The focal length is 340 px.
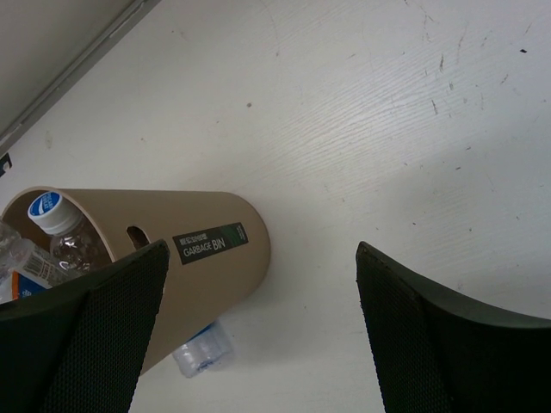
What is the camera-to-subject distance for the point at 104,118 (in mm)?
589

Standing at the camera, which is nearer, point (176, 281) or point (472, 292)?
point (176, 281)

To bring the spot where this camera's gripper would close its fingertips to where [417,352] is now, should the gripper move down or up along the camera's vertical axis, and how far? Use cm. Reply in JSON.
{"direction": "down", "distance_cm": 1.9}

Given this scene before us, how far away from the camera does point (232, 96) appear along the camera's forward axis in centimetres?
46.4

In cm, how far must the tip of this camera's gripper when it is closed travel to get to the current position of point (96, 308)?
7.3

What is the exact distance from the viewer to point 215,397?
1.754ft

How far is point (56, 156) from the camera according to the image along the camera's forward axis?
66.4 cm

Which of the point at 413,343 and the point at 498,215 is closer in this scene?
the point at 413,343

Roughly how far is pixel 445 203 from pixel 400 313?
302 millimetres

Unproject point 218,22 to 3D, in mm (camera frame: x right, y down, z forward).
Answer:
(-80, -262, 463)

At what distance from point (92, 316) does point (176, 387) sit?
0.571 metres

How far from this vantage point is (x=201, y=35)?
0.478m

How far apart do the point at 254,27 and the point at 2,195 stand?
0.724 meters

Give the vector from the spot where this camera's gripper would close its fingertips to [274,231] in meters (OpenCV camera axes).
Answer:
(0.004, 0.010, 0.306)

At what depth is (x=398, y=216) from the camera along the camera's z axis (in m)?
0.380

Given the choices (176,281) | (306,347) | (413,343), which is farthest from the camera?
(306,347)

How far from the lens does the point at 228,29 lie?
45.6 cm

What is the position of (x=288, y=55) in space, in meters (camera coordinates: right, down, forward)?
(0.016, -0.196, 0.421)

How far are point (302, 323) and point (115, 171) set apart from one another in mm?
409

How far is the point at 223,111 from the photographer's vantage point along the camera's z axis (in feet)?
1.552

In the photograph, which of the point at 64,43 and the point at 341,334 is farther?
the point at 64,43

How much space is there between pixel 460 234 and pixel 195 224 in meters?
0.276

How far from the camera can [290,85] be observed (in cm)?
42.4

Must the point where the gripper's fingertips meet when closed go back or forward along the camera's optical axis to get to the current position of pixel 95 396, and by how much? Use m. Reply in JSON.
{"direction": "back", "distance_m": 0.058}

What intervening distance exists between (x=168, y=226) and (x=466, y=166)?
0.990 feet

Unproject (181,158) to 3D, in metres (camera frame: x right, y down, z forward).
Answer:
(-0.145, -0.081, 0.517)

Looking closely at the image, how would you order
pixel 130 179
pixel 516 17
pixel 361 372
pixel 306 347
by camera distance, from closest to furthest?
pixel 516 17 < pixel 361 372 < pixel 306 347 < pixel 130 179
